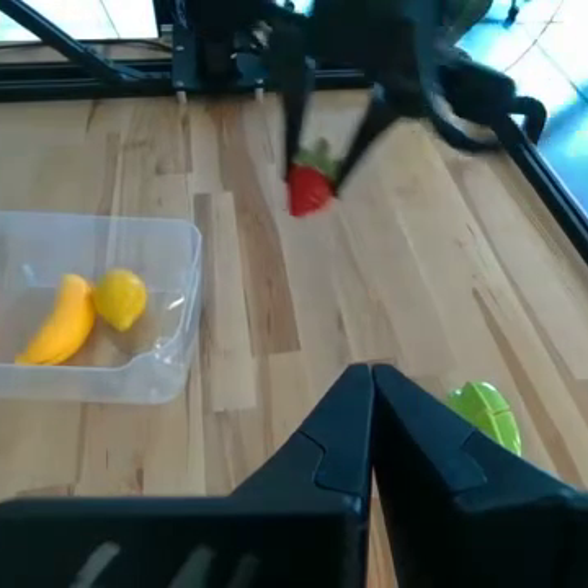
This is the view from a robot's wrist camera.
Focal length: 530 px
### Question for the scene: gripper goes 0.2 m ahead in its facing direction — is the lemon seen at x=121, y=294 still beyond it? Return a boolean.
True

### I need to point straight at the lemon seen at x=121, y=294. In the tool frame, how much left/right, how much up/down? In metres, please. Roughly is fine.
0.18 m to the left, then 0.10 m down

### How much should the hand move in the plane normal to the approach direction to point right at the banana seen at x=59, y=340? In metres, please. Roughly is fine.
0.22 m to the left, then 0.13 m down

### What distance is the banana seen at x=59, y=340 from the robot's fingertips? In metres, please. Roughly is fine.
0.39 m

